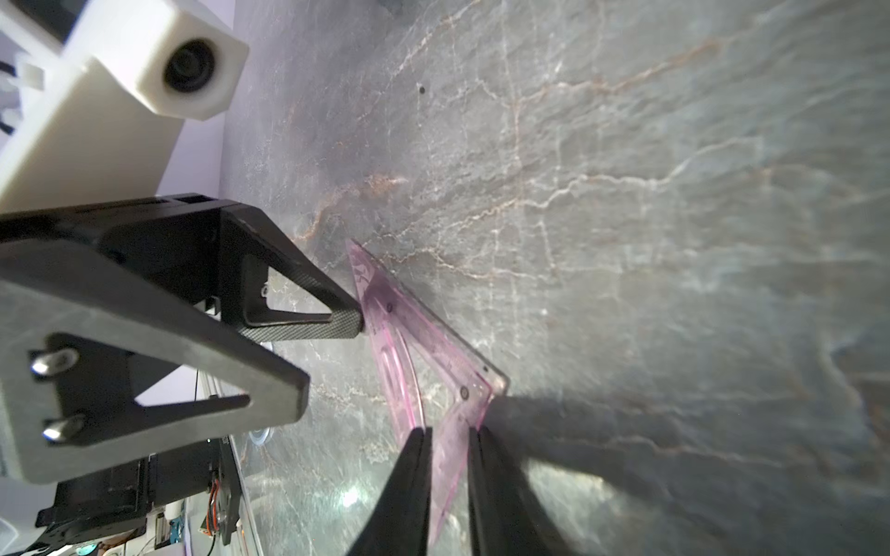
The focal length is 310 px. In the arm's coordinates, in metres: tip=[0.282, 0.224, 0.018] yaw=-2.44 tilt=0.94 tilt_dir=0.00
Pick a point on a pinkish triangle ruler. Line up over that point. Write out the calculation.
Pinkish triangle ruler: at (400, 323)
Going straight down, the gripper lands at: (468, 439)
Offset right in the image ≈ -0.042 m
Offset up in the image ≈ 0.033 m
Image right, in the arm's axes = (cos(yaw), sin(yaw)) = (cos(-2.44), sin(-2.44)) = (-0.764, -0.645)
Image up, in the arm's axes = (-sin(yaw), cos(yaw)) = (0.645, -0.764)
Move = offset right × image right + offset up × image up = -0.042 × (-0.764, -0.645) + 0.033 × (0.645, -0.764) = (0.053, 0.002) m
Target = tip + move = (0.282, 0.224) + (0.053, 0.002) = (0.335, 0.226) m
Distance to move = √(0.053² + 0.002²) = 0.053 m
Lined up to begin with (within 0.02 m)? 0.053 ≥ 0.02, so no
